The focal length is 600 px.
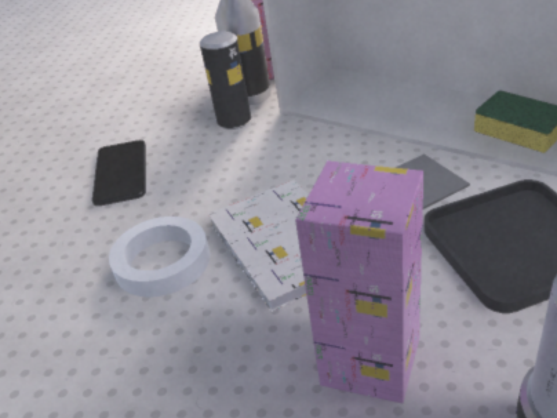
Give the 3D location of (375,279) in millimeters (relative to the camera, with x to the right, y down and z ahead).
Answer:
(70, 51, 429)

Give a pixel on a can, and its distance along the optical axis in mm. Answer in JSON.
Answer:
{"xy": [225, 79], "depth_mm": 867}

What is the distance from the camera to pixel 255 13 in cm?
90.7

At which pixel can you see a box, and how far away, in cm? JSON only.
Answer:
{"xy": [363, 276], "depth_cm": 43.2}

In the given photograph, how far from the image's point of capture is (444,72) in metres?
0.91

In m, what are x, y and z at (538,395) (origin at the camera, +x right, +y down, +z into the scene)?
(0.179, 0.128, 0.402)

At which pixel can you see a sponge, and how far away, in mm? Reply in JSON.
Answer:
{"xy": [521, 120], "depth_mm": 763}

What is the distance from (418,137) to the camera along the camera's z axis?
2.711ft

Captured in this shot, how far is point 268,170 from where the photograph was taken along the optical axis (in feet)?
2.70

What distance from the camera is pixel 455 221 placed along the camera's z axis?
68.5 centimetres

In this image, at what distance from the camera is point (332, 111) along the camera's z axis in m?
0.91

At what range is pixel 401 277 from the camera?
1.374 ft

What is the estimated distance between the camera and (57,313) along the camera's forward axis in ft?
2.17

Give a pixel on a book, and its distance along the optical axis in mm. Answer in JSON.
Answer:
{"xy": [266, 242], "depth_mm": 680}
